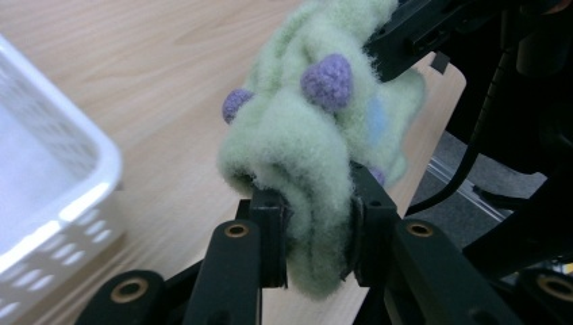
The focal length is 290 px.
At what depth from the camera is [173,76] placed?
0.820 feet

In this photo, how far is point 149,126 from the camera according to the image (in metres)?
0.218

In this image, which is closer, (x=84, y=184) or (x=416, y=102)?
(x=84, y=184)

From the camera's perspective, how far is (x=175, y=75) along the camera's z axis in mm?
251

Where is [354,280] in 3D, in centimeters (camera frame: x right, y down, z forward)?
(4.7, 8.1, 20.1)

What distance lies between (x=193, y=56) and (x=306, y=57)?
191 mm

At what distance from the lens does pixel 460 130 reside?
1105 millimetres

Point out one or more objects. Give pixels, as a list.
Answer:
- toy (318, 136)

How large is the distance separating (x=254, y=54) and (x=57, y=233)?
241 millimetres

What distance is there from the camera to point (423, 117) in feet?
1.033

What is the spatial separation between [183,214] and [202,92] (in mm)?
110

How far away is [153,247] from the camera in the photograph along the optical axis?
0.176 meters

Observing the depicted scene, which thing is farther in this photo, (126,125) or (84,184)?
(126,125)

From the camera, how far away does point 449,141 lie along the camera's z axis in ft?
4.062

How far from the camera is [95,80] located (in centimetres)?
22.5

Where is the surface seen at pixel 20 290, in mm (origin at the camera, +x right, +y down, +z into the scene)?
(-112, 54, 123)

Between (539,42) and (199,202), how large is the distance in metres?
0.228

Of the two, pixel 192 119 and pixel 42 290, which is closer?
pixel 42 290
